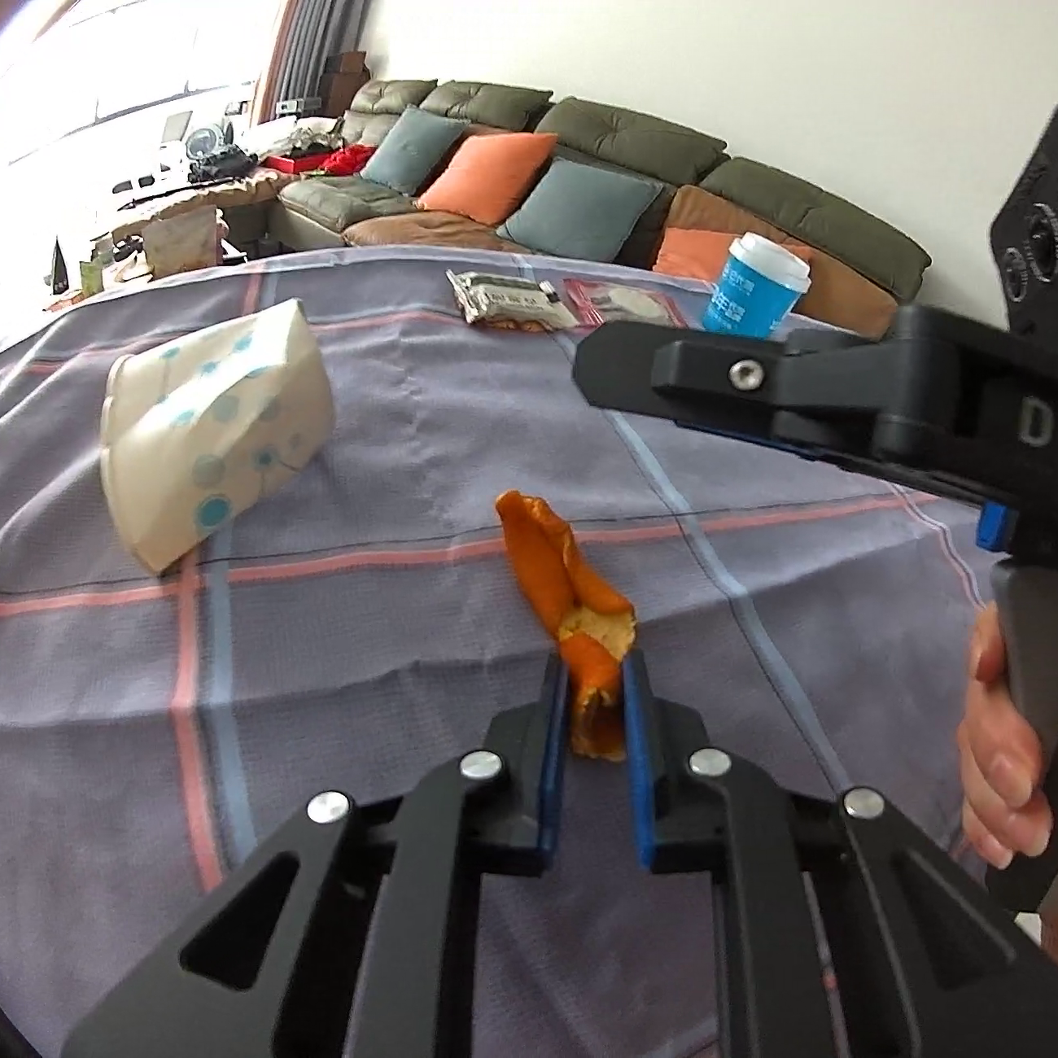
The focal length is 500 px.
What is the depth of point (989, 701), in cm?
9.6
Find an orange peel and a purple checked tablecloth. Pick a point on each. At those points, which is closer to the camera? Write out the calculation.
Orange peel: at (569, 570), depth ≈ 13.6 cm
Purple checked tablecloth: at (353, 668), depth ≈ 10.8 cm
Comparison: 10.8 < 13.6
Closer to the camera: purple checked tablecloth
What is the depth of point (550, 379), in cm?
21.4
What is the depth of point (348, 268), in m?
0.224
